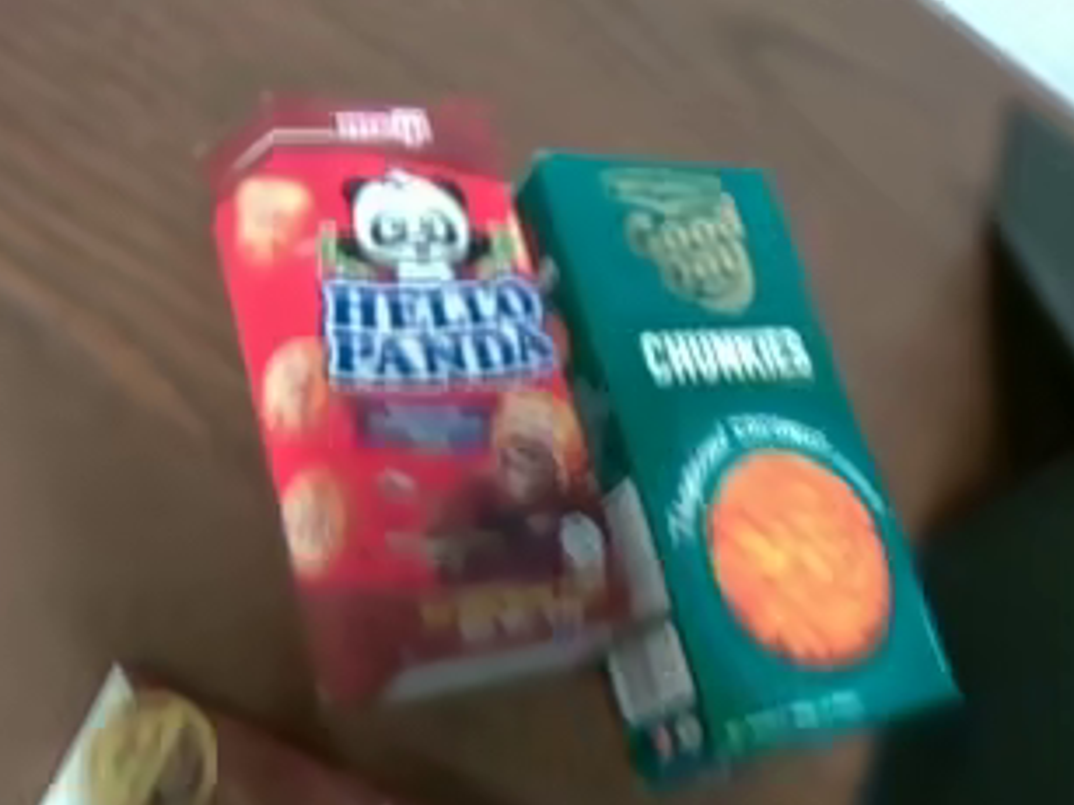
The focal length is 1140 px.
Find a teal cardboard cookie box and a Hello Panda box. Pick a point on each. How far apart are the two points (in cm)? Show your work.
Teal cardboard cookie box: pixel (774, 656), depth ≈ 27.3 cm
Hello Panda box: pixel (400, 337), depth ≈ 25.8 cm
Gap across the image ≈ 11.5 cm
Depth gap = 27.3 - 25.8 = 1.5 cm
Straight-line distance = √(gap across the image² + depth gap²) = √(11.5² + 1.5²) = 11.6 cm
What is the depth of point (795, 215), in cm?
40.0
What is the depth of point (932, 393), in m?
0.397
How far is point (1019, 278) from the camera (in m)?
0.444
